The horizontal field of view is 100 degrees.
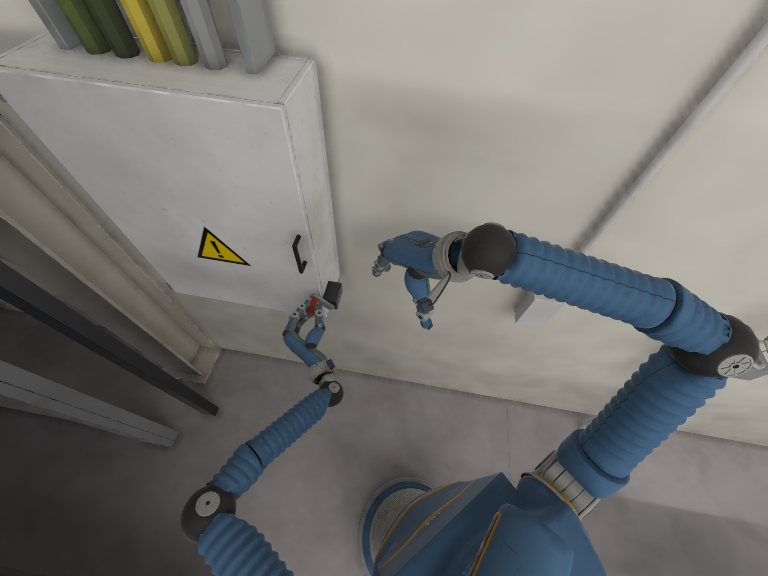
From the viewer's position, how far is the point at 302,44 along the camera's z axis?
0.754m

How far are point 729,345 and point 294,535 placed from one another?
231.3cm

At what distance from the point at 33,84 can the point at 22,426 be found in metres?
2.721

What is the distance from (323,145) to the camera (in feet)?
3.082

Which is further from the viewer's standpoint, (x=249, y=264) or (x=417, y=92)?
(x=249, y=264)

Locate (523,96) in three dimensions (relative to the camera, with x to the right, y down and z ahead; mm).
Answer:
(330, -452, 766)

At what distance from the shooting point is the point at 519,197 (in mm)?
995

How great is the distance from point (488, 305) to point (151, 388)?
2492 millimetres

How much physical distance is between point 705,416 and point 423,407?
183.7 centimetres

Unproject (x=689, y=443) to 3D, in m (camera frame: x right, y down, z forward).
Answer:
(2.237, 1.138, 2.374)

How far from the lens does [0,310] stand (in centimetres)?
271.6

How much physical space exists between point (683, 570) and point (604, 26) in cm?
293.5

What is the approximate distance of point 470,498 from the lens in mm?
764

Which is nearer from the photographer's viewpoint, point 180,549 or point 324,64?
point 324,64

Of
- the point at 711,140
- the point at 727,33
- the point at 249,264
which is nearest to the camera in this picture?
the point at 727,33

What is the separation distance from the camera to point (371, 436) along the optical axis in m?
2.303

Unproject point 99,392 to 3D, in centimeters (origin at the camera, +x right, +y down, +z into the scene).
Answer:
(-209.3, 76.9, 238.6)

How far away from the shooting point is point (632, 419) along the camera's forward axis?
60.9cm

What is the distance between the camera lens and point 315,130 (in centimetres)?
85.2

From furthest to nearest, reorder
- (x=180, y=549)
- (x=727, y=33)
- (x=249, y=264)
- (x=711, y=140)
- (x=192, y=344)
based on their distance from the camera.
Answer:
1. (x=192, y=344)
2. (x=180, y=549)
3. (x=249, y=264)
4. (x=711, y=140)
5. (x=727, y=33)

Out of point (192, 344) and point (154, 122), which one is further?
point (192, 344)

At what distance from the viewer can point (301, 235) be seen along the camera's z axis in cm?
94.2

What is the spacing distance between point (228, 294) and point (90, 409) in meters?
0.974
